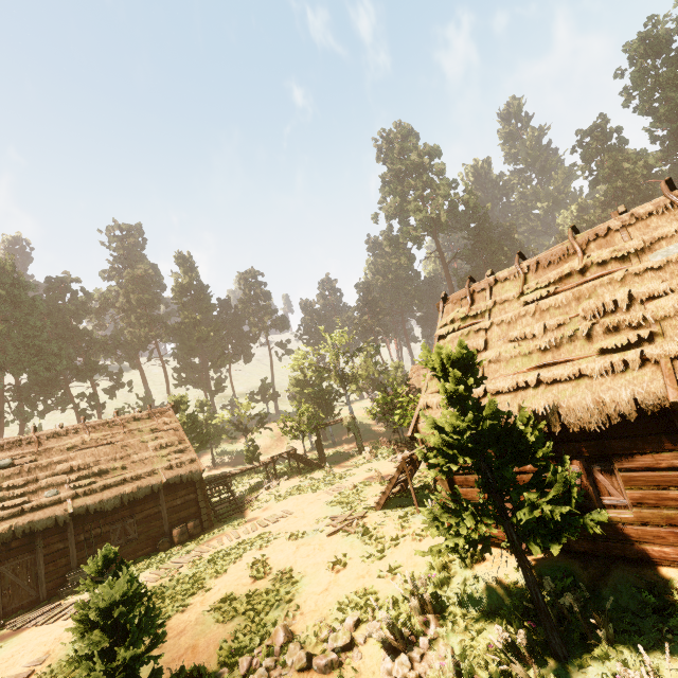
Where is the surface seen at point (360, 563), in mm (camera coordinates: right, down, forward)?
(716, 7384, 11172)

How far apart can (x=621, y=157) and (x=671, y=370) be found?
219 feet

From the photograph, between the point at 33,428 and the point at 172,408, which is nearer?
the point at 33,428

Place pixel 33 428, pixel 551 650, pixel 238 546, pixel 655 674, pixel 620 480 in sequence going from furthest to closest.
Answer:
pixel 33 428 > pixel 238 546 > pixel 620 480 > pixel 551 650 > pixel 655 674

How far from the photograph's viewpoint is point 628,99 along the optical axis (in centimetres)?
4988

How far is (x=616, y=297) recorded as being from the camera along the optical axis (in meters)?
8.23

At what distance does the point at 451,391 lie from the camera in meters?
6.74

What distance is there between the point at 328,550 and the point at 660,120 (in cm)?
6829

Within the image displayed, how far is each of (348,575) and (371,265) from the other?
6976cm

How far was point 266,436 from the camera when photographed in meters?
51.0

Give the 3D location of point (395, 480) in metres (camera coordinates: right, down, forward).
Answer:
(2.30, 5.73, 13.73)

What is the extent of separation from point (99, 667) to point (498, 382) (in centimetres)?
1006

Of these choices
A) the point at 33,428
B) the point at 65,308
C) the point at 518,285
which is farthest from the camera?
the point at 65,308

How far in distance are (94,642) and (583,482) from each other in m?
10.5

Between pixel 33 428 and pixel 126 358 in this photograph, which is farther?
pixel 126 358

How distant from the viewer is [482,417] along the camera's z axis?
6656 mm

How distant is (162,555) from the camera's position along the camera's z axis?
1666 centimetres

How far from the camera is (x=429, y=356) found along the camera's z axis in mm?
7727

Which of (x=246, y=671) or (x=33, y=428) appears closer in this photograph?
(x=246, y=671)

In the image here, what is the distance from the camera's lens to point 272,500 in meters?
21.3

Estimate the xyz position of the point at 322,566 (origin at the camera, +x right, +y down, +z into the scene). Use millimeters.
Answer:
(-566, 7834, 11688)

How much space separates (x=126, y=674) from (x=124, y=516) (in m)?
13.7

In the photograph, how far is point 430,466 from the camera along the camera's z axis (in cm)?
707
